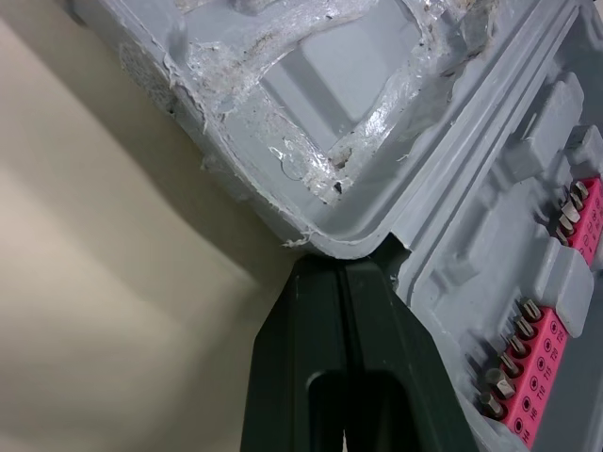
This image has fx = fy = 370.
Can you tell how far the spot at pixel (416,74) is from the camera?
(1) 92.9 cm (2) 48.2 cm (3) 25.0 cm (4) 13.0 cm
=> 4
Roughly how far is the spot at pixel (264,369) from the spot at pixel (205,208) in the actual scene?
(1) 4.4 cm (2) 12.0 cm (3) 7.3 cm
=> 1
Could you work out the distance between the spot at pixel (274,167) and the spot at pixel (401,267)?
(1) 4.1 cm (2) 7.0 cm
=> 1
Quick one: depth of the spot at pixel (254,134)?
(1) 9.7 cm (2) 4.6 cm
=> 1
